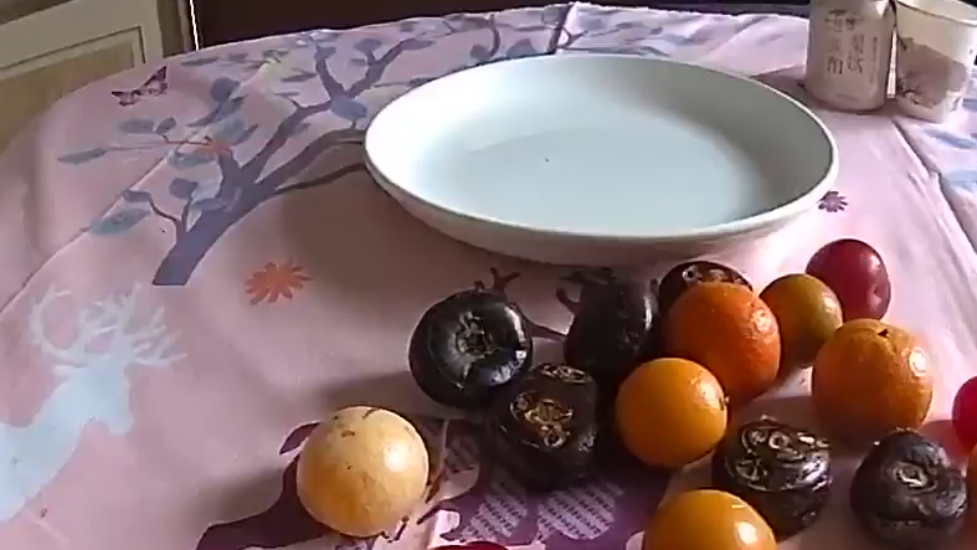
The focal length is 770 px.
<question>A robot ignoring depth compares the image sizes of the tan-yellow round fruit located at 359,474 and the paper cup located at 939,31. Would it overestimate or underestimate the true size of the tan-yellow round fruit located at 359,474 relative to the paper cup located at 939,31?
A: overestimate B: underestimate</question>
<answer>A</answer>
<question>Suppose the lens is sharp at the distance of the tan-yellow round fruit located at 359,474. Is the paper cup located at 939,31 blurry from being behind the focus or in front of the focus?
A: in front of the focus B: behind the focus</question>
<answer>B</answer>
<question>Sliding a ruler held flat across the picture from its bottom edge upward, which of the tan-yellow round fruit located at 359,474 or the paper cup located at 939,31 does the ruler reach first?
A: the tan-yellow round fruit B: the paper cup</question>
<answer>A</answer>
<question>From the camera's view, to catch the paper cup located at 939,31 before it topples sideways into the tan-yellow round fruit located at 359,474, put the support on its right or left side?
A: right B: left</question>
<answer>B</answer>
<question>Tapping the tan-yellow round fruit located at 359,474 on its right side as the camera sees it: will that move the tan-yellow round fruit located at 359,474 away from the paper cup located at 939,31?
A: yes B: no</question>
<answer>A</answer>
